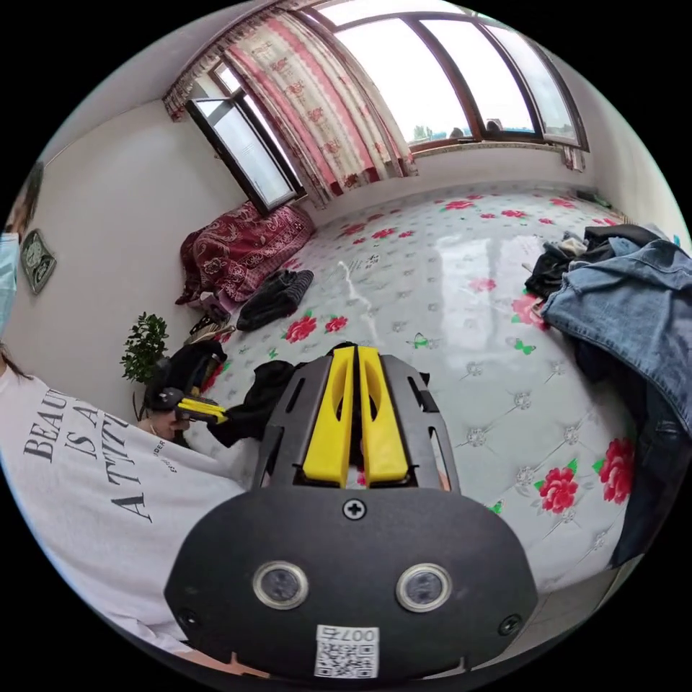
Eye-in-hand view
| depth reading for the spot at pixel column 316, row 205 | 63.1 inches |
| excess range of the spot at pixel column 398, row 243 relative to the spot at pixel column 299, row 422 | 33.9 inches |
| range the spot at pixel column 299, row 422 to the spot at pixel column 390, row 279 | 30.4 inches |
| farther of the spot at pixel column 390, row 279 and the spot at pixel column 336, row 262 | the spot at pixel column 336, row 262 |
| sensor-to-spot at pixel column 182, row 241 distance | 50.3 inches |
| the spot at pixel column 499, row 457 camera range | 10.5 inches |
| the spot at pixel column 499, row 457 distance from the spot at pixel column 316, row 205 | 83.8 inches |
